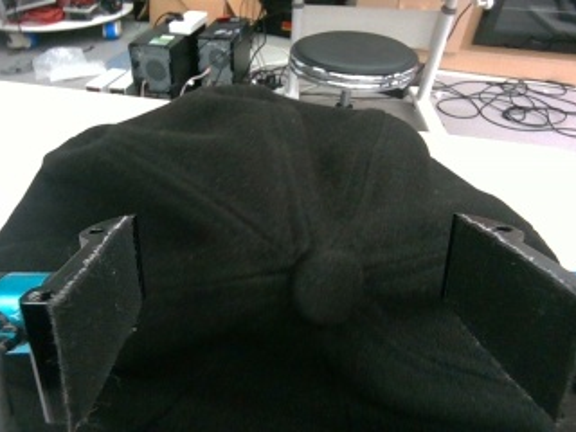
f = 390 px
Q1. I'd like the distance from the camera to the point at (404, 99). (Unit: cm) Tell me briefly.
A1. Depth: 190 cm.

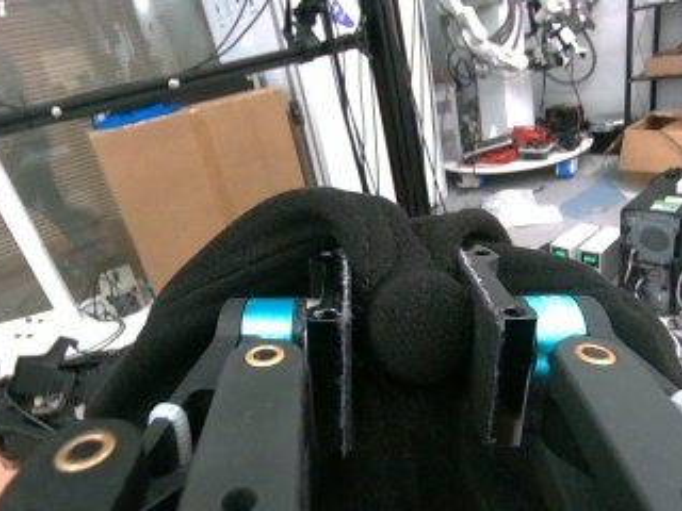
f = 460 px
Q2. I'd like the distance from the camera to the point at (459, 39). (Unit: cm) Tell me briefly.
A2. Depth: 257 cm.

